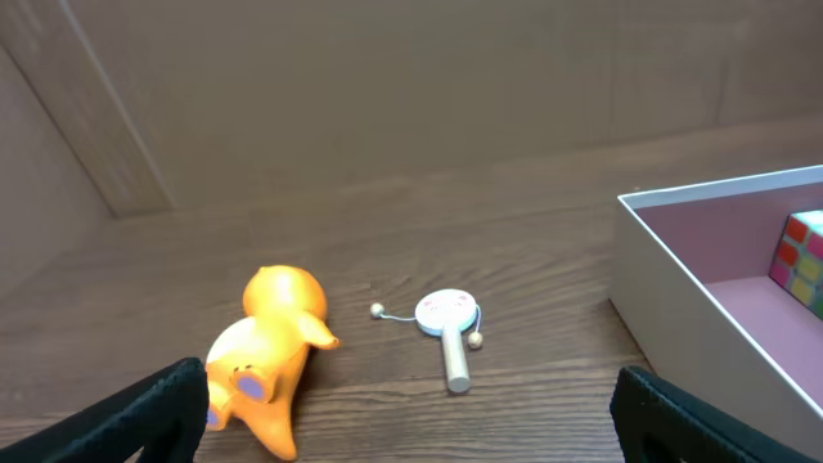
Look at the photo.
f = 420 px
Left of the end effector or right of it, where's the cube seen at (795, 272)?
From what I can see, right.
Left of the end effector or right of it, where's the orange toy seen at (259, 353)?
From what I can see, left.
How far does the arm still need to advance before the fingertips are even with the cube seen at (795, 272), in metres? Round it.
Roughly 0.18 metres ahead of the tips.
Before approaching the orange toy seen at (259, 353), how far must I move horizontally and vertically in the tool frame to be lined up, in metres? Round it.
It's 0.09 metres left and 0.10 metres down.
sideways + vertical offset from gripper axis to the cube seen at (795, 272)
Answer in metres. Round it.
Go 0.27 metres right and 0.08 metres down.
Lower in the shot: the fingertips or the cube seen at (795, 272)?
In the shot, the fingertips appear lower than the cube seen at (795, 272).
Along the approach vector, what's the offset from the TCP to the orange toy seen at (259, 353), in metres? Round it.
Around 0.12 metres to go.
